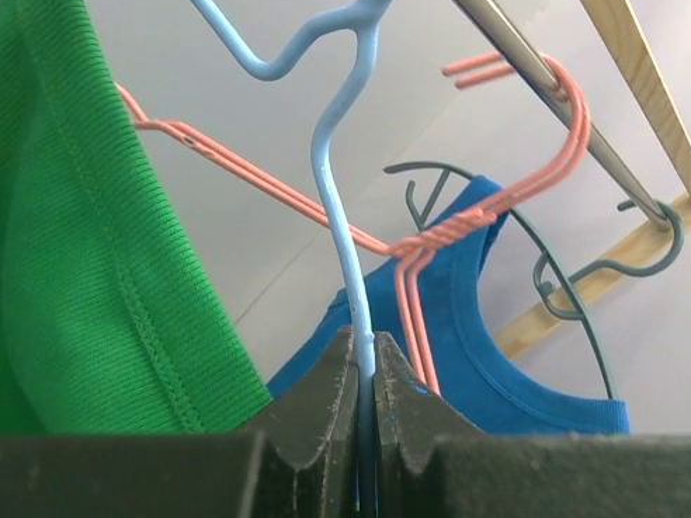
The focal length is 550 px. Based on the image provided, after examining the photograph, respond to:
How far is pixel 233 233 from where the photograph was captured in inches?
26.21

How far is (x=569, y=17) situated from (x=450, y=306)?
361 mm

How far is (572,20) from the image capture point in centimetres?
58.7

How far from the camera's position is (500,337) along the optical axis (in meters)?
0.468

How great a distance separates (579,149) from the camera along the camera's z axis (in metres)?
0.225

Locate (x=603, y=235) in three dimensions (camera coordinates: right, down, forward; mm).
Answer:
(262, -24, 547)

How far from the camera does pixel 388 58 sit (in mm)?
576

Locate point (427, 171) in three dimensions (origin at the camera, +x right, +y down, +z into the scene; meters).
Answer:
(0.084, -0.089, 0.563)

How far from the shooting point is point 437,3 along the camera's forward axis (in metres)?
0.552

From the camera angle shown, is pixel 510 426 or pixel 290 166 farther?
pixel 290 166

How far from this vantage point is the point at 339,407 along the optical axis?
0.089 m

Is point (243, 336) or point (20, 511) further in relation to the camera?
point (243, 336)

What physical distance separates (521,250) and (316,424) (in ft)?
1.800

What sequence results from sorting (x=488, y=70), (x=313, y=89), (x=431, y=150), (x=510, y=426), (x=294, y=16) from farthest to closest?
(x=431, y=150)
(x=313, y=89)
(x=294, y=16)
(x=510, y=426)
(x=488, y=70)

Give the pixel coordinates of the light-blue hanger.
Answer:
(320, 148)

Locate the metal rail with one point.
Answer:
(537, 68)

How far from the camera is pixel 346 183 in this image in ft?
2.291

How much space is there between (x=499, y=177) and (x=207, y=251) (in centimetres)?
35.2

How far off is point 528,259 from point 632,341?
0.133 metres
